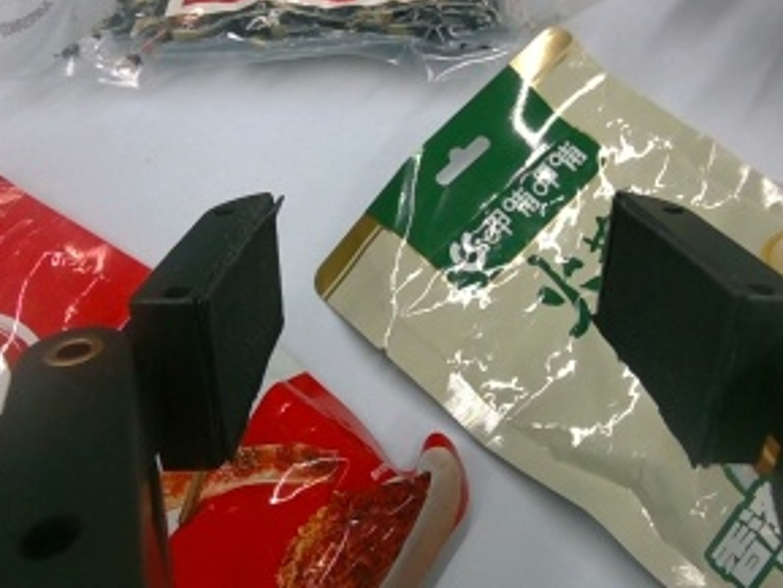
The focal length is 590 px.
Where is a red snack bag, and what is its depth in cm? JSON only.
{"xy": [312, 518], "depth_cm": 12.9}
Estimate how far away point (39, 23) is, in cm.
25.7
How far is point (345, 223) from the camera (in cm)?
20.3
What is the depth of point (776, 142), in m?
0.219
